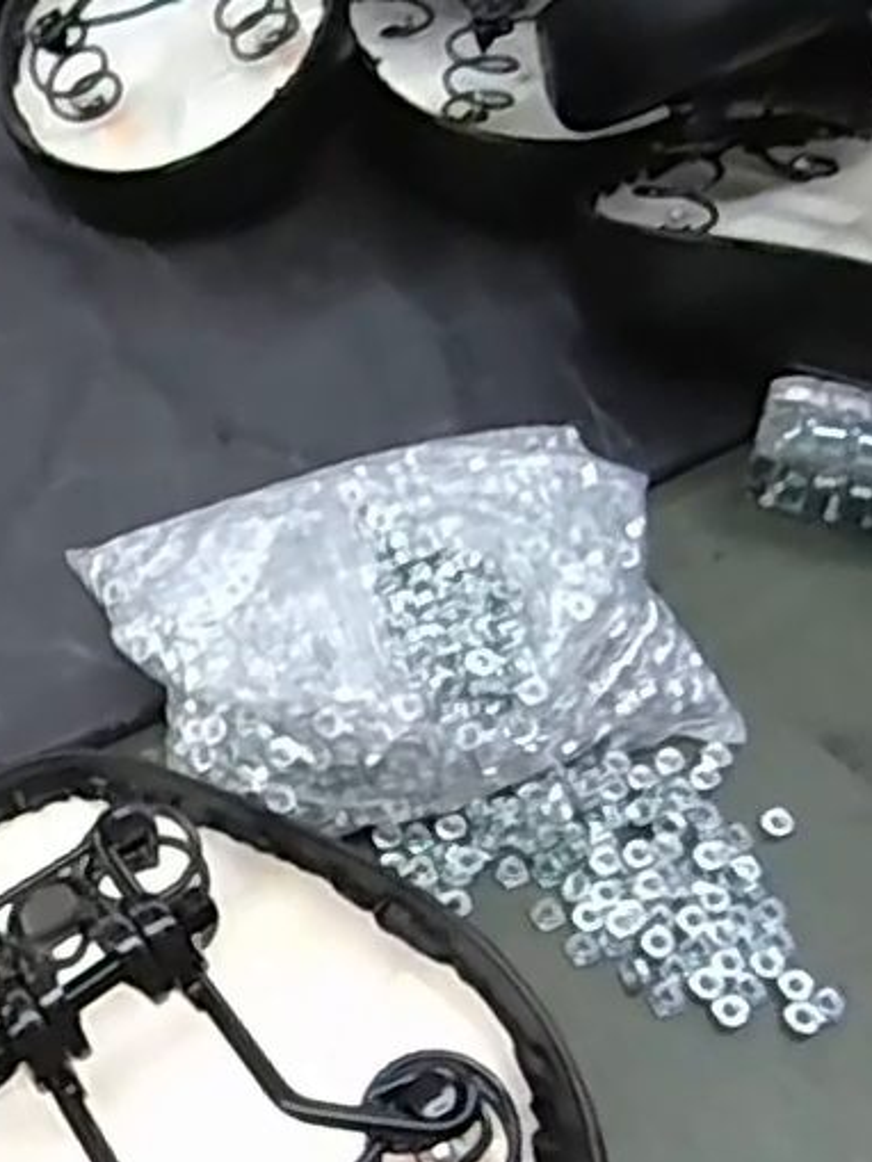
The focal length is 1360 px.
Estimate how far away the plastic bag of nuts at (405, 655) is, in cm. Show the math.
Opposite edges: (112, 643), (647, 515)
True span ≈ 24.1 cm
Apparent span = sqrt((647 - 112)^2 + (643 - 515)^2) = 550 px
Depth = focal length * true span / apparent span = 1360 * 24.1 / 550 = 59.6 cm
